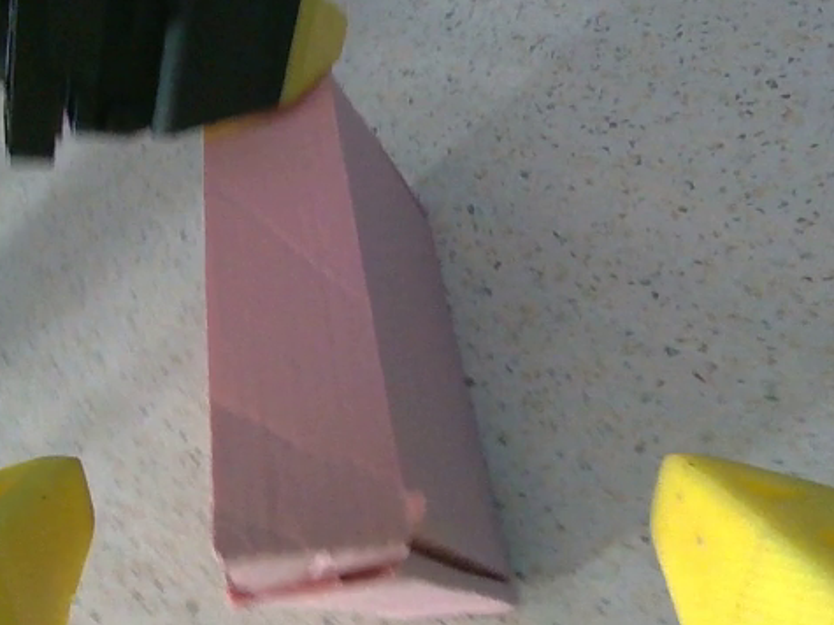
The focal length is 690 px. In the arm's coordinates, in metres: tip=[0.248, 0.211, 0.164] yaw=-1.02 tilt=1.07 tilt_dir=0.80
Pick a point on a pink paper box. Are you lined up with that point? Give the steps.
Pink paper box: at (353, 508)
Where the gripper would land if lowered straight down: (572, 586)
Gap right in the picture: about -0.023 m
Gap up in the picture: about 0.007 m
Picture right, in the arm's axes = (cos(yaw), sin(yaw)) = (cos(-1.02), sin(-1.02)) = (0.523, -0.852)
Picture up, in the arm's axes = (-sin(yaw), cos(yaw)) = (0.852, 0.523)
Move = gap right * picture right + gap up * picture up = -0.023 * (0.523, -0.852) + 0.007 * (0.852, 0.523) = (-0.006, 0.023) m
Goal = tip + move = (0.248, 0.211) + (-0.006, 0.023) = (0.242, 0.234) m
Distance to move = sqrt((-0.006)^2 + 0.023^2) = 0.024 m
Lined up (within 0.02 m)? 0.024 >= 0.02, so no
